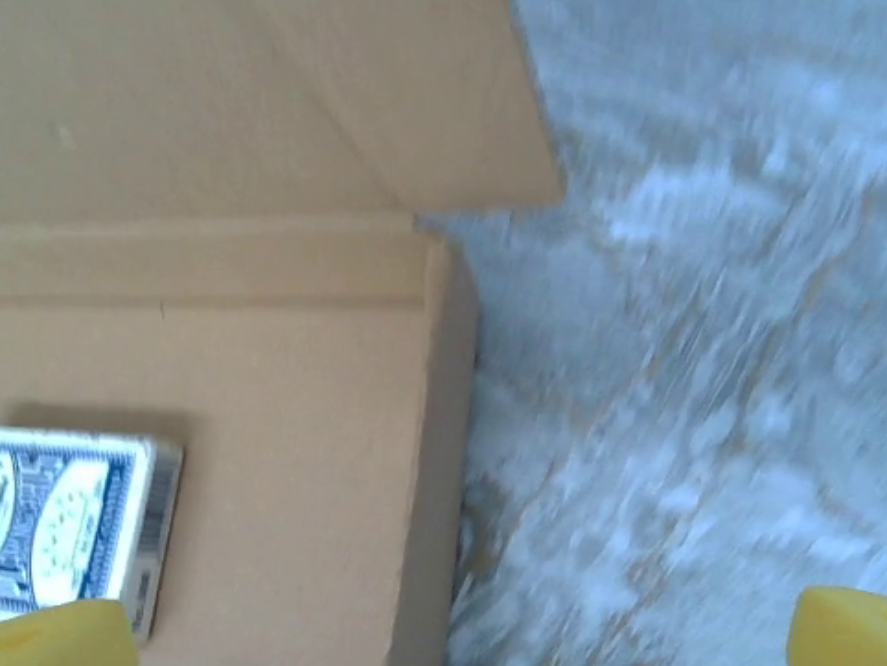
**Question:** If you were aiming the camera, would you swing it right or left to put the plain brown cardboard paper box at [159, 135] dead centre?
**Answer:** left

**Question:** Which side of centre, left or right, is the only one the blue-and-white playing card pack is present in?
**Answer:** left

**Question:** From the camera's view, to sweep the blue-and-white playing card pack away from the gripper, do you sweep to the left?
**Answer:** yes

